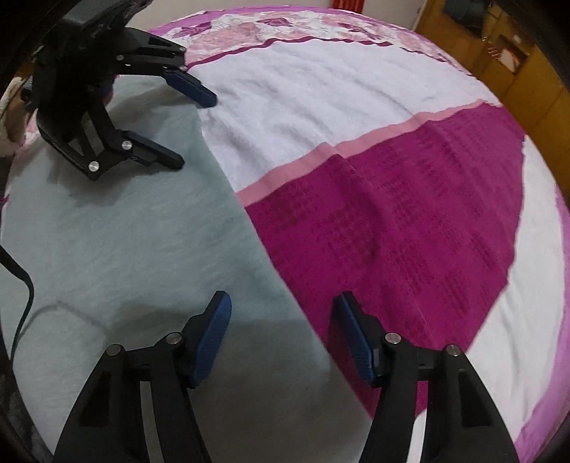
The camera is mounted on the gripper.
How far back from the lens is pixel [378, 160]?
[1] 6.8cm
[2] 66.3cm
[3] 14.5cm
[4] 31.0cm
[3]
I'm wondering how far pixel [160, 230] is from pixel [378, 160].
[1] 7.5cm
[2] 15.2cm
[2]
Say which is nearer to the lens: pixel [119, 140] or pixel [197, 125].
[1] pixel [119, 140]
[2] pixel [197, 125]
[1]
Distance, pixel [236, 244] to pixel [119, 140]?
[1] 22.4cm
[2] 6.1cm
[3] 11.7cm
[3]
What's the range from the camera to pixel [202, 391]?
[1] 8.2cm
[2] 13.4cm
[1]
